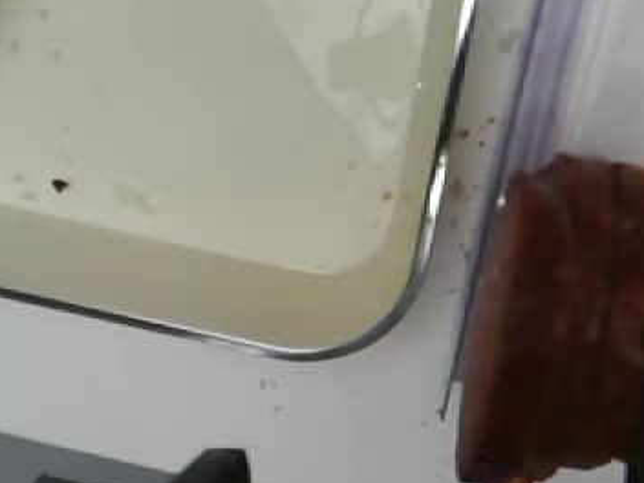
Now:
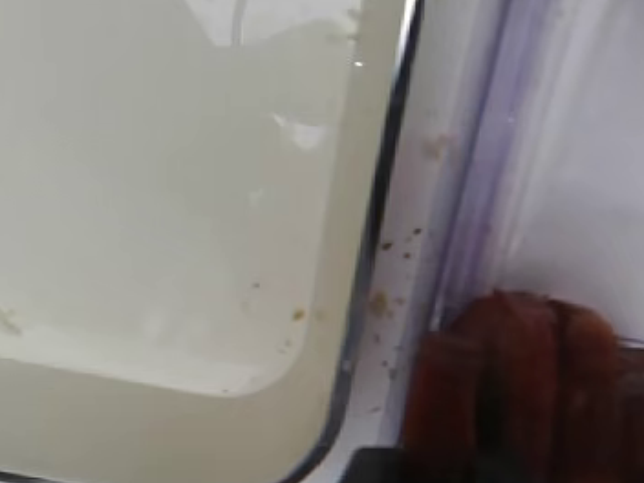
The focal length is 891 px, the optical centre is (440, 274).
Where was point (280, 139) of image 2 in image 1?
[375, 34]
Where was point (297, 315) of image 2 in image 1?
[385, 197]
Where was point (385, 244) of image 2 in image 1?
[462, 131]
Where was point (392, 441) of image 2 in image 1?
[463, 316]
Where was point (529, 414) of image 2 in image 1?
[583, 228]
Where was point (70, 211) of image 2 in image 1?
[198, 101]
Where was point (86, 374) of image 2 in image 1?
[206, 250]
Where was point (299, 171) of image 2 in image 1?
[390, 62]
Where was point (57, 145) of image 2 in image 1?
[190, 41]
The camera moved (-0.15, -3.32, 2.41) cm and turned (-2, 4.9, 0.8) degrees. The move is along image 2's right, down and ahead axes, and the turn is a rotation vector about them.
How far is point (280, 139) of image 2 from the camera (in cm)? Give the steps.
Same point in image 1: (375, 34)
Lens distortion: small
Corrected for the turn = (375, 34) rotated by (2, -4.9, -0.8) degrees = (293, -1)
Disparity in y = -1 − 139 = -140 px
Pixels from centre = -1 − 274 = -275 px
Depth = (focal length × move down − pixels from centre × move ahead) ÷ disparity = (891 × (-3.32) − (-275) × 2.41) ÷ (-140) = (-2958.12 − (-662.75)) ÷ (-140) = -2295.37 ÷ (-140) = 16.4 cm
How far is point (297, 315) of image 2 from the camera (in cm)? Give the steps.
Same point in image 1: (385, 197)
Lens distortion: small
Corrected for the turn = (385, 197) rotated by (2, -4.9, -0.8) degrees = (306, 166)
Disparity in y = 166 − 315 = -149 px
Pixels from centre = 166 − 274 = -108 px
Depth = (focal length × move down − pixels from centre × move ahead) ÷ disparity = (891 × (-3.32) − (-108) × 2.41) ÷ (-149) = (-2958.12 − (-260.28)) ÷ (-149) = -2697.84 ÷ (-149) = 18.1 cm
